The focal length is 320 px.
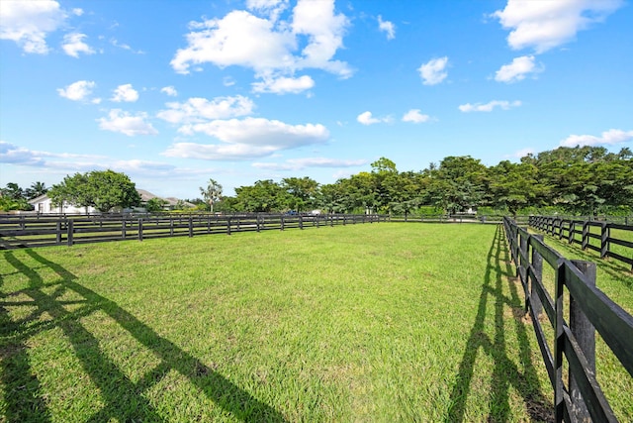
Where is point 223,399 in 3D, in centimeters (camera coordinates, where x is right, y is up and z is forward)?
(-75, -151, 254)

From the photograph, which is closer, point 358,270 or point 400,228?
point 358,270

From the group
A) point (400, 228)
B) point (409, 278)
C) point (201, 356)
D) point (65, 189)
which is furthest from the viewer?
point (65, 189)

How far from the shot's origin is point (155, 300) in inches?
198

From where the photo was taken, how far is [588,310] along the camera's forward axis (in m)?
1.42

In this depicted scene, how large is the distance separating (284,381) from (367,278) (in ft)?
13.0

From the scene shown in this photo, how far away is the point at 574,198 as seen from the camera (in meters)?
39.8

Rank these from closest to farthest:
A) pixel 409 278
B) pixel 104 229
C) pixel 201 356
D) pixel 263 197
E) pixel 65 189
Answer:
pixel 201 356 < pixel 409 278 < pixel 104 229 < pixel 65 189 < pixel 263 197

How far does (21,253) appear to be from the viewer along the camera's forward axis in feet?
30.6

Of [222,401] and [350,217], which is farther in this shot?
[350,217]

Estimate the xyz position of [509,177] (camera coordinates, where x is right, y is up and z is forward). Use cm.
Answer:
(2704, 470, 4425)

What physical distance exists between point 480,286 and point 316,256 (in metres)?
4.65

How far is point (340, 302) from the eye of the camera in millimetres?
4934

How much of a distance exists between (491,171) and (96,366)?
54.7m

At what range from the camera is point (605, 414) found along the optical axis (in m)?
1.11

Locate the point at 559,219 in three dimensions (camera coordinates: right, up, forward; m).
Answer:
(11.25, -0.37, 14.66)

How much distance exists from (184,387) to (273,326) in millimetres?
1440

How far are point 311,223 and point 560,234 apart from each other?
15.6 metres

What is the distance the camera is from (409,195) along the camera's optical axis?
1909 inches

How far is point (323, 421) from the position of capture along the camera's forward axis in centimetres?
231

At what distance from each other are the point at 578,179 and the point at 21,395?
52.1 metres

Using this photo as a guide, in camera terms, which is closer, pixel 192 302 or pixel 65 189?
pixel 192 302

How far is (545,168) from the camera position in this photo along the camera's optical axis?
4541 centimetres
